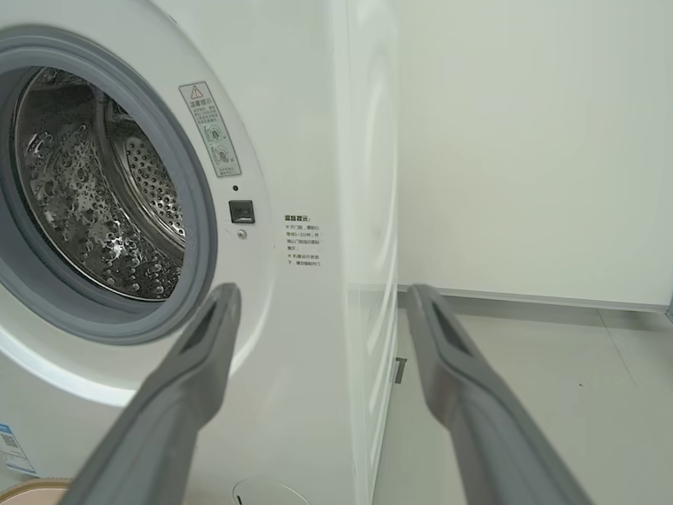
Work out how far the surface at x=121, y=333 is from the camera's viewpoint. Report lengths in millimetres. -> Approx. 472 millimetres.
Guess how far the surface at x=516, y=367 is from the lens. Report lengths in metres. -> Approx. 0.889 metres.
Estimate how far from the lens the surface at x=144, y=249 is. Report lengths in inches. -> Approx. 28.3 inches.
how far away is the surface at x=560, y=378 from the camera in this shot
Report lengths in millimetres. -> Approx. 854 millimetres.
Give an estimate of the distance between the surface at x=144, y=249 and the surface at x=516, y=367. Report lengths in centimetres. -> Approx. 75.5 centimetres.
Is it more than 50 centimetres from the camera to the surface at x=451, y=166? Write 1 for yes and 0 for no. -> 1
